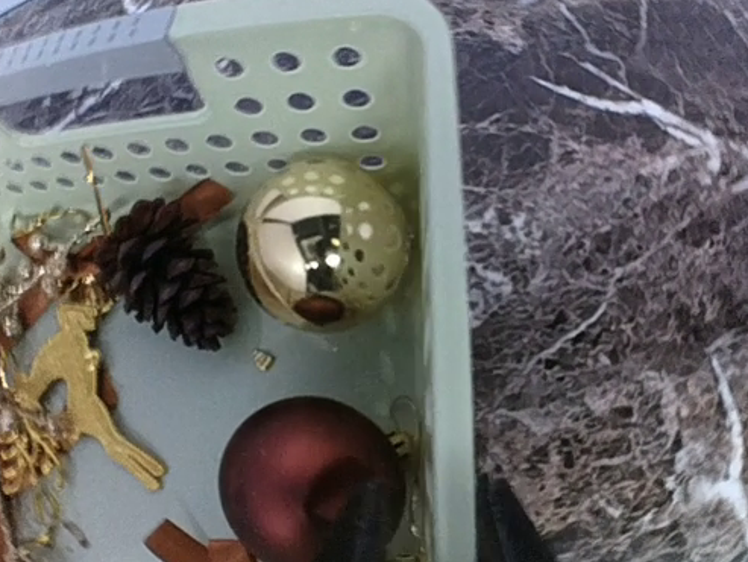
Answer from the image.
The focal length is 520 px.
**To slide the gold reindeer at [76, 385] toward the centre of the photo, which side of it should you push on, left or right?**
left

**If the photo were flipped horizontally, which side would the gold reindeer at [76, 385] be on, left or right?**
right

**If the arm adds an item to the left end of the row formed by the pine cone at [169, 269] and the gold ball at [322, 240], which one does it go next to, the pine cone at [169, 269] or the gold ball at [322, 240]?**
the pine cone

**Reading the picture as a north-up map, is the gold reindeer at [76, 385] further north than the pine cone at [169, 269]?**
no

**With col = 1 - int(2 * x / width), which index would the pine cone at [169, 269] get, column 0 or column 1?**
column 1

